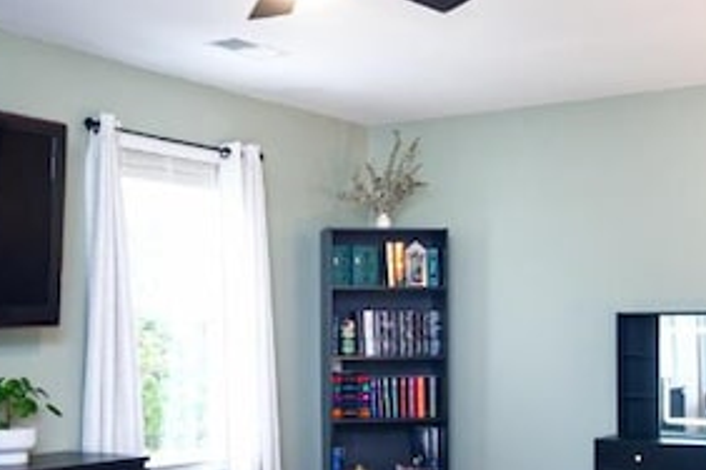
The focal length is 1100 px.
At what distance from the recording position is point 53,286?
491 centimetres

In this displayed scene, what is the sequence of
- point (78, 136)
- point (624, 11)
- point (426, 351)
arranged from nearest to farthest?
point (624, 11) < point (78, 136) < point (426, 351)

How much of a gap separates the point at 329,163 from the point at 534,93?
136 cm

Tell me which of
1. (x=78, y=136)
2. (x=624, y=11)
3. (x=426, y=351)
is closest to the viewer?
(x=624, y=11)

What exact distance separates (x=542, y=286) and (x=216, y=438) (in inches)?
77.1

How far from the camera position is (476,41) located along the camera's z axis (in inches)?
194

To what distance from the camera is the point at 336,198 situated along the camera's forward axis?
262 inches

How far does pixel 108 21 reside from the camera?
15.6 ft

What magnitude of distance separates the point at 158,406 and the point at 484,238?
207 cm

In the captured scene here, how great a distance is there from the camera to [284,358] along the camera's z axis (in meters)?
6.23

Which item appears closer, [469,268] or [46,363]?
[46,363]

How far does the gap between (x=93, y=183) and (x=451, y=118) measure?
226 centimetres

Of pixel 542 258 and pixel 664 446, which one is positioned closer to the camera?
pixel 664 446

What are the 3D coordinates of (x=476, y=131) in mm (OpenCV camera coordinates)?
(731, -607, 6462)

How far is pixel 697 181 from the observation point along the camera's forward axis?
220 inches

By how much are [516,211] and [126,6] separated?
8.54 ft

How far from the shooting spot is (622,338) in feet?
18.2

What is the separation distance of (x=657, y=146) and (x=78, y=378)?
3.12 m

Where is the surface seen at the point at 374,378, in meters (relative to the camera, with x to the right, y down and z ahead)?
(0.12, 0.82, 6.28)

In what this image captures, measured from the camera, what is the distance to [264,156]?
6183 mm

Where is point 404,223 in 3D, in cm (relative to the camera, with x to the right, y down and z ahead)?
(32, -7, 667)

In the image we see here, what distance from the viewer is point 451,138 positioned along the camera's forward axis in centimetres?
656
